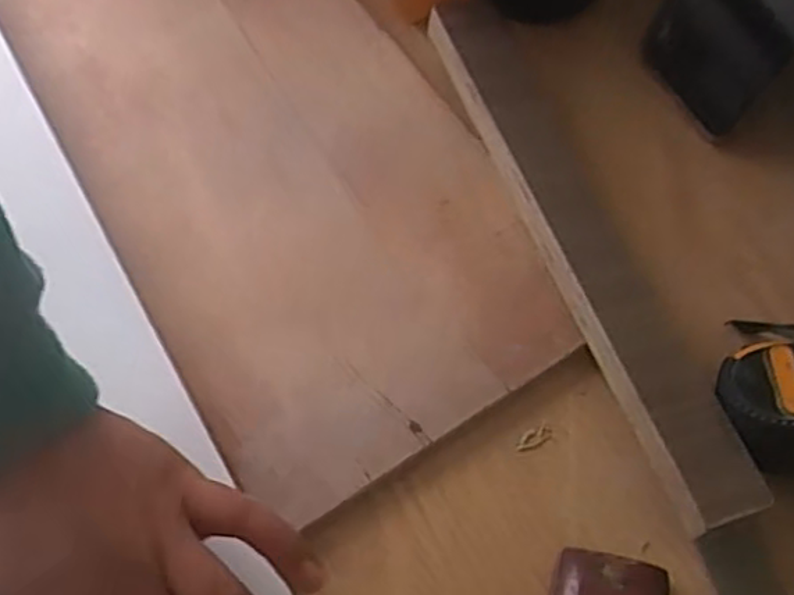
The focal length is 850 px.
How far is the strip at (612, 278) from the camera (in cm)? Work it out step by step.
Opposite edges: (442, 7), (734, 520)
Real size ≈ 28.9 cm
Apparent size = √((734 - 442)² + (520 - 7)²) = 590 px
Depth = focal length × real size / apparent size = 850 × 28.9 / 590 = 41.6 cm
